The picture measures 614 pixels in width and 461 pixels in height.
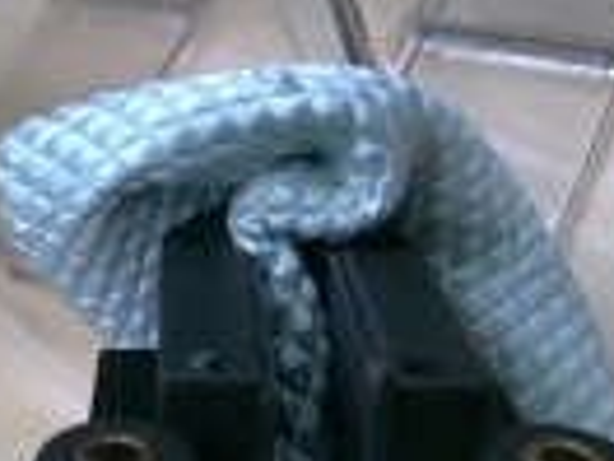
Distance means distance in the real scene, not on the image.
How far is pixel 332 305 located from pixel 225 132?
1.8cm

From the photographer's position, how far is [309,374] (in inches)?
3.56

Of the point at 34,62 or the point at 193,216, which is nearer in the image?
the point at 193,216

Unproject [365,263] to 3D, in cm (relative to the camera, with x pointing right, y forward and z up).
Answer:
(0.5, 9.1, -0.3)

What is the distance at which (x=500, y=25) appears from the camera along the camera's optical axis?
0.714ft

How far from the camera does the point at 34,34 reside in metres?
0.261

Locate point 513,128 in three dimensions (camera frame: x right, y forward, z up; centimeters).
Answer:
(3.9, 20.1, 2.0)

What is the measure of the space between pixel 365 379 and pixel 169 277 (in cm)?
2.0

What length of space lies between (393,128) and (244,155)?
0.55 inches

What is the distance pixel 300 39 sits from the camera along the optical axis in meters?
0.231

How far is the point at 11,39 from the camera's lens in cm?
26.3

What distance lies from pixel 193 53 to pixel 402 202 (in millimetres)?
150

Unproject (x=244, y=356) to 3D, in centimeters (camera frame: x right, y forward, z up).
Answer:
(-0.5, 7.6, -0.9)

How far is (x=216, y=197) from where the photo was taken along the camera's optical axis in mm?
97

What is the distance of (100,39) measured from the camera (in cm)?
25.2

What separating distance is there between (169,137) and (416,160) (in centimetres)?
2.4

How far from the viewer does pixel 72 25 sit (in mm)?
259

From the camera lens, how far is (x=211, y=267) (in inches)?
3.51

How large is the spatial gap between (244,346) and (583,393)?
0.053 metres
